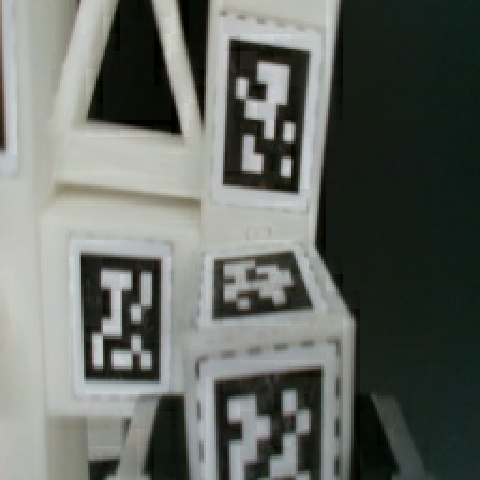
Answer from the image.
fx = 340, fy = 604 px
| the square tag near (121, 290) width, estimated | 2.4 centimetres |
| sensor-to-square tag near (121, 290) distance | 8.7 centimetres |
